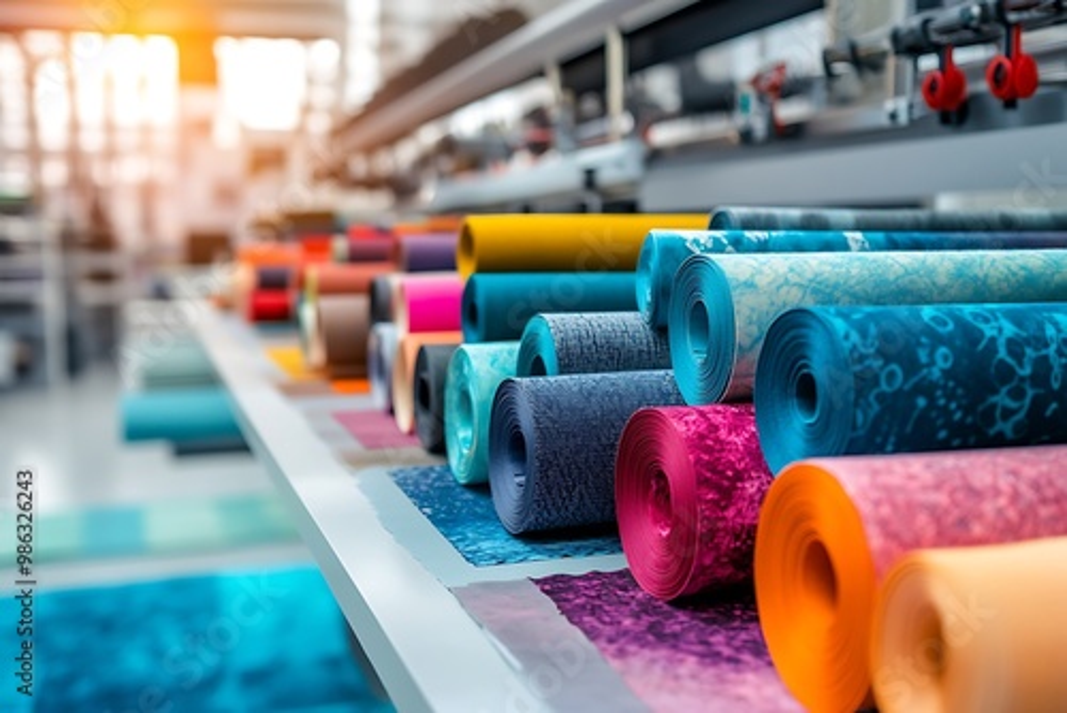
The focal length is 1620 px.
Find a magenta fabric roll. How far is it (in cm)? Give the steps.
Pixel: (690, 496)
Edges: (681, 596), (698, 406)
Span in the image = sqrt((698 - 681)^2 + (596 - 406)^2) = 191 px
Actual span ≈ 13.8 cm
Depth = focal length * actual span / span in the image = 1620 * 13.8 / 191 = 117.0 cm
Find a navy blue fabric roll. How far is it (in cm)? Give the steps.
Pixel: (564, 445)
Edges: (498, 515), (634, 372)
Span in the image = sqrt((634 - 498)^2 + (515 - 372)^2) = 197 px
Actual span ≈ 16.0 cm
Depth = focal length * actual span / span in the image = 1620 * 16.0 / 197 = 131.6 cm
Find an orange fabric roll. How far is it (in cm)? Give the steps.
Pixel: (408, 372)
Edges: (397, 425), (430, 331)
Span in the image = sqrt((430 - 397)^2 + (425 - 331)^2) = 100 px
Actual span ≈ 10.6 cm
Depth = focal length * actual span / span in the image = 1620 * 10.6 / 100 = 171.7 cm
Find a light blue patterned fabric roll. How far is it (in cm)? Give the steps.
Pixel: (474, 404)
Edges: (459, 481), (485, 344)
Span in the image = sqrt((485 - 459)^2 + (481 - 344)^2) = 139 px
Actual span ≈ 12.6 cm
Depth = focal length * actual span / span in the image = 1620 * 12.6 / 139 = 146.8 cm
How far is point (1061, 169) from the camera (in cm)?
152.1
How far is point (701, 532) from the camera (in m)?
1.151
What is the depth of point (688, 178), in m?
2.214
